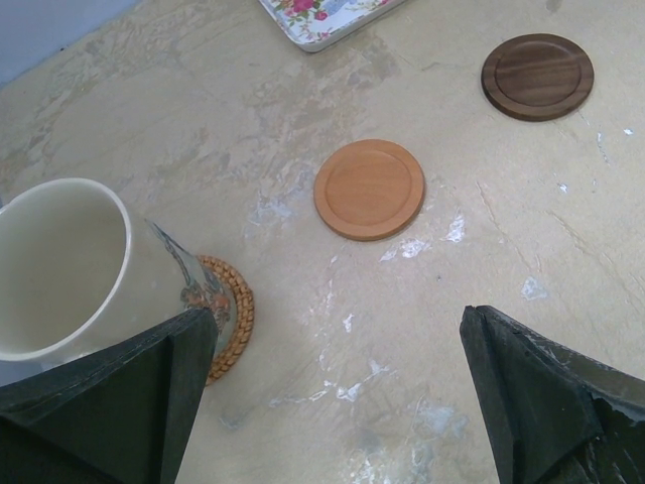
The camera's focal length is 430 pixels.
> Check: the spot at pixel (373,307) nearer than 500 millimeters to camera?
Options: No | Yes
Yes
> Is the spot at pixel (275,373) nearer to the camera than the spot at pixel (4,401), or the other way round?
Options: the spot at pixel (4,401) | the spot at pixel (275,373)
the spot at pixel (4,401)
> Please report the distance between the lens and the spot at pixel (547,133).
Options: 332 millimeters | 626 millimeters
332 millimeters
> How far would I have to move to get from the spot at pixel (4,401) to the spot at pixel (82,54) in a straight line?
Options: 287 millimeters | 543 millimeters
543 millimeters
